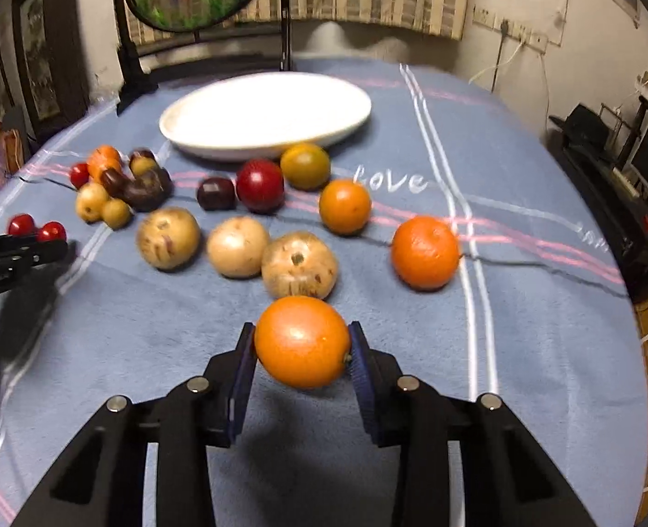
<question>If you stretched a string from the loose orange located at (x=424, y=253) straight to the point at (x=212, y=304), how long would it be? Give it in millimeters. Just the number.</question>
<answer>131</answer>
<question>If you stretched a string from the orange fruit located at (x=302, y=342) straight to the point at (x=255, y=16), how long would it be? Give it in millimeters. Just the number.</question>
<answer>1061</answer>
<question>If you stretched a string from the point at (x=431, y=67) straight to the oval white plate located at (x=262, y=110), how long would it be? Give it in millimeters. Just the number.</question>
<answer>903</answer>
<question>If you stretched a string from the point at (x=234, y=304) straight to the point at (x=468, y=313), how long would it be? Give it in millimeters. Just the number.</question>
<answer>147</answer>
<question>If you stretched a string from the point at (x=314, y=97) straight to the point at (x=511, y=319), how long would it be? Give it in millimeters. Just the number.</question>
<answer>363</answer>
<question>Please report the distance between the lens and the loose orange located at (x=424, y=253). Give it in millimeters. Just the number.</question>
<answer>157</answer>
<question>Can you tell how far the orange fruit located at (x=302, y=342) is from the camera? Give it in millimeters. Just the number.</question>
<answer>101</answer>
